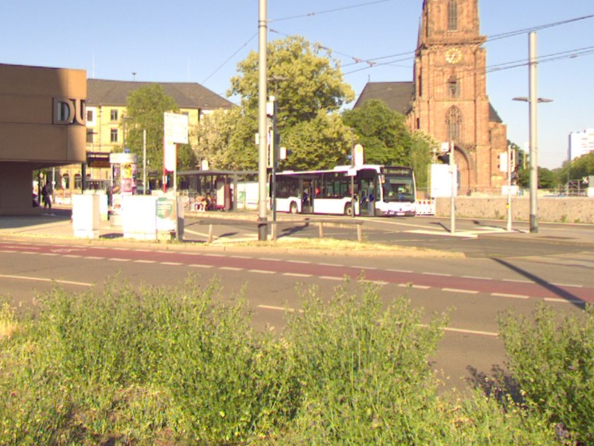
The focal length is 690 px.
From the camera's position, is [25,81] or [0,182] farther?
[0,182]

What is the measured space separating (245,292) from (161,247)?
6.87m

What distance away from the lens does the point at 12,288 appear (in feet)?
33.9

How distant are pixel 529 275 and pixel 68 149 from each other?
25731mm

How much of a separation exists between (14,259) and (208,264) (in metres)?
4.53

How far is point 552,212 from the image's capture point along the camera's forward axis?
4182 cm

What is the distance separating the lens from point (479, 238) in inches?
1024

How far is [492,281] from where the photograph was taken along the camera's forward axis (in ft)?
42.0

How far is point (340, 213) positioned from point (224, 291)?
100 feet

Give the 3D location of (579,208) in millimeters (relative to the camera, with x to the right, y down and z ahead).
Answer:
(14817, -872, 40319)

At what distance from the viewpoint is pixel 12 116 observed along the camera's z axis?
32.2 metres

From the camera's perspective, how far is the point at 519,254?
19835 millimetres

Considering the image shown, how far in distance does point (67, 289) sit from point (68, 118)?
25.4 metres

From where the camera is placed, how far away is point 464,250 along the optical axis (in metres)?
21.0

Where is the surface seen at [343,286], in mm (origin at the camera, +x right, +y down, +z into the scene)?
(713, 999, 11693)

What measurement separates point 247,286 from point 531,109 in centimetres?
1849

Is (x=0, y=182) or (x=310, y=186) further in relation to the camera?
(x=310, y=186)

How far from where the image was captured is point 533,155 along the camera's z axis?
1050 inches

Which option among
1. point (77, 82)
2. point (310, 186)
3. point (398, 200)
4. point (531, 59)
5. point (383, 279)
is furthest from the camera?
point (310, 186)

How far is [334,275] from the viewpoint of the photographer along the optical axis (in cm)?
1311

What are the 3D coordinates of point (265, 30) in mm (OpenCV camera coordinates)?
(-938, -5569, 20461)

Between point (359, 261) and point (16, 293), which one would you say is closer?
point (16, 293)

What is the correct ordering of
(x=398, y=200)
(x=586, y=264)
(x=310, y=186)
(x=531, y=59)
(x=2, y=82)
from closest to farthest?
(x=586, y=264)
(x=531, y=59)
(x=2, y=82)
(x=398, y=200)
(x=310, y=186)
